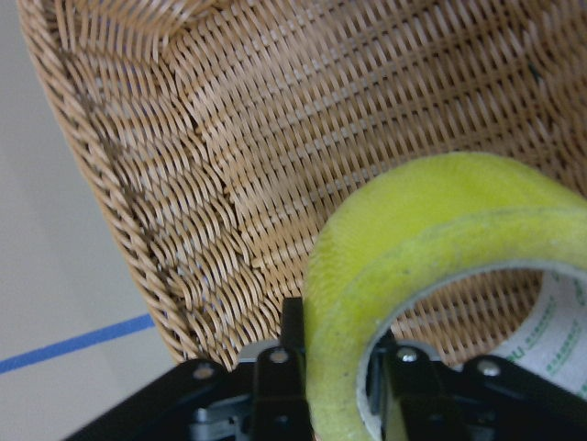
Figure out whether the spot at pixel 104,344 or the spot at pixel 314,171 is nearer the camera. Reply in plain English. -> Should be the spot at pixel 314,171.
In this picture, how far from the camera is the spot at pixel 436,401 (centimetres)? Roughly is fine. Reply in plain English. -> I'd estimate 9 centimetres.
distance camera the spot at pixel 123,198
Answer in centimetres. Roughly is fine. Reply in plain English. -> 21 centimetres, roughly.
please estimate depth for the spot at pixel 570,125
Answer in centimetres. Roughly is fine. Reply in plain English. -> That's 20 centimetres.
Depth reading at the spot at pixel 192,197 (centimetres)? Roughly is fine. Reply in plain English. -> Roughly 24 centimetres from the viewpoint.
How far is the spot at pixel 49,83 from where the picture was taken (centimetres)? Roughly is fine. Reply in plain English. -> Its depth is about 20 centimetres.
